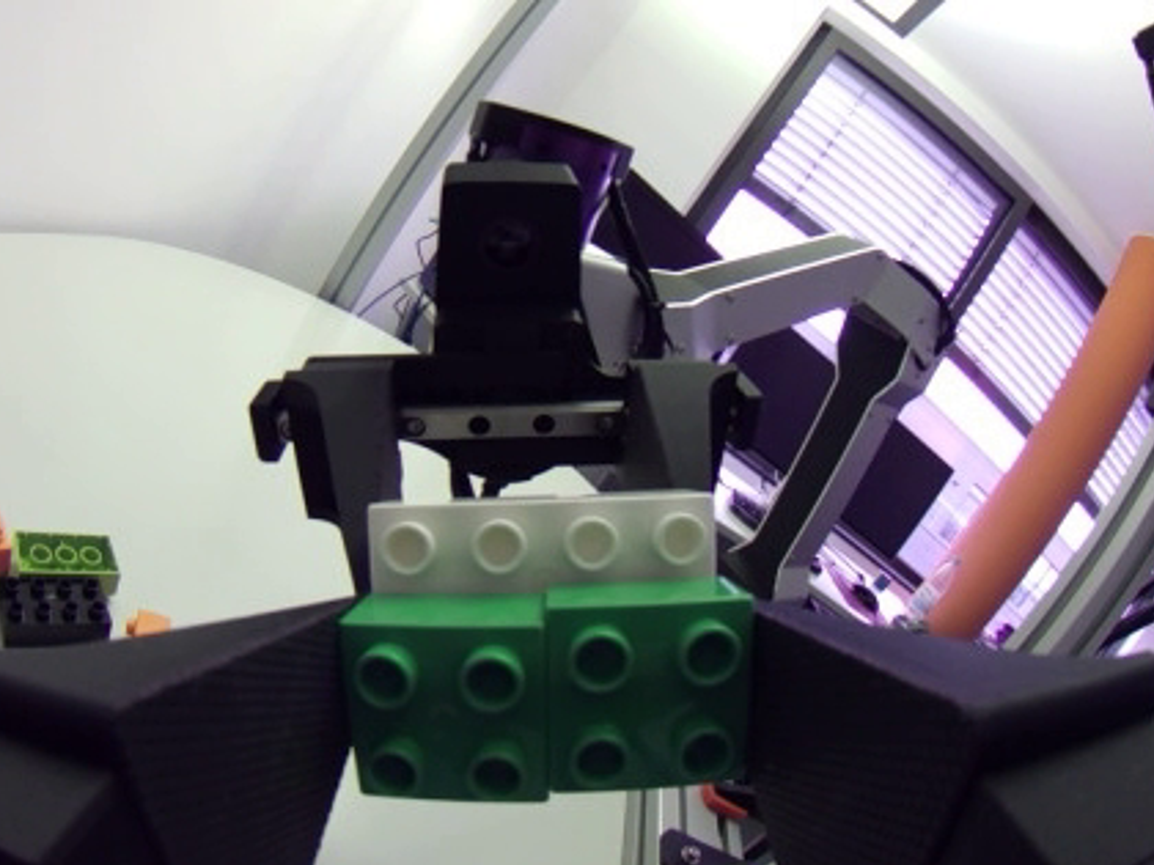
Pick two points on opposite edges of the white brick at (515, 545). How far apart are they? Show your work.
True span ≈ 6.4 cm
Opposite edges: (369, 551), (712, 538)
Span in the image = sqrt((712 - 369)^2 + (551 - 538)^2) = 343 px
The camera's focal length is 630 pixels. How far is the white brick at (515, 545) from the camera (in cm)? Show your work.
Distance = focal length * true span / span in the image = 630 * 6.4 / 343 = 11.8 cm
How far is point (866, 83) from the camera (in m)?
2.042
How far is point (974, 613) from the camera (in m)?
1.653
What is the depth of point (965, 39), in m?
1.549
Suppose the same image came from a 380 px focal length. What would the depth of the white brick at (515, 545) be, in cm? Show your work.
Distance = focal length * true span / span in the image = 380 * 6.4 / 343 = 7.1 cm
